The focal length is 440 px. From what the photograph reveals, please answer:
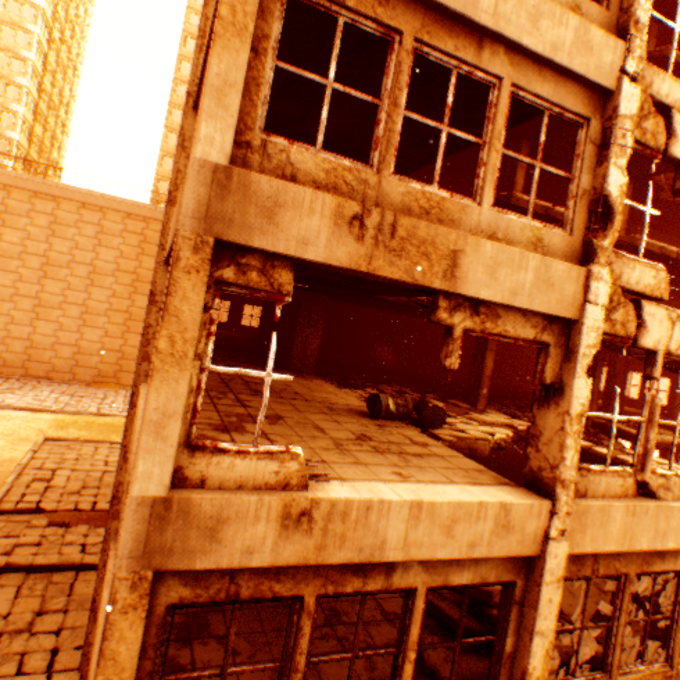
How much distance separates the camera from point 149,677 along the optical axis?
14.0ft

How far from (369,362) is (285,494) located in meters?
17.2

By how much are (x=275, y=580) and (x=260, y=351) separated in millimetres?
14622

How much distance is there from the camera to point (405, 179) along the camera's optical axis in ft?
15.8

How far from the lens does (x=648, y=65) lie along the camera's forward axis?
601cm

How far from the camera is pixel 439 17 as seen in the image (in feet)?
15.4

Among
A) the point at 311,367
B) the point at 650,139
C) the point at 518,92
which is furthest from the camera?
the point at 311,367

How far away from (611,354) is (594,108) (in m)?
18.3

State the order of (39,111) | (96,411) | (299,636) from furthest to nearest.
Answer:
1. (39,111)
2. (96,411)
3. (299,636)

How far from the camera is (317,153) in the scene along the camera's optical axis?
4.37 meters

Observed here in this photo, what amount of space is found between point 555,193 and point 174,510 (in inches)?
765

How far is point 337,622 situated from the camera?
7.64 metres

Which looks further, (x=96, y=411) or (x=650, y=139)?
(x=96, y=411)

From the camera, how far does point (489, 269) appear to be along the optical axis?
5147 millimetres

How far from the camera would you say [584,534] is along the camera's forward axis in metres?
6.20

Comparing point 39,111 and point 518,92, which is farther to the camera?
point 39,111

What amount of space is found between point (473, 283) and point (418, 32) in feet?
9.21

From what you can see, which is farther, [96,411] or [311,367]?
[96,411]

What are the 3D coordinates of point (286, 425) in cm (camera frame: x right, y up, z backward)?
(-90, -138, -746)

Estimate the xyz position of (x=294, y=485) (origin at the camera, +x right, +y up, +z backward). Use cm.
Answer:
(-47, -145, -463)

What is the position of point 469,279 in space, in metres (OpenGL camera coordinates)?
(1.47, 0.71, -5.05)

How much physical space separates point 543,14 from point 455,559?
6568 mm

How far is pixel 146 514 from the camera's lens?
396cm
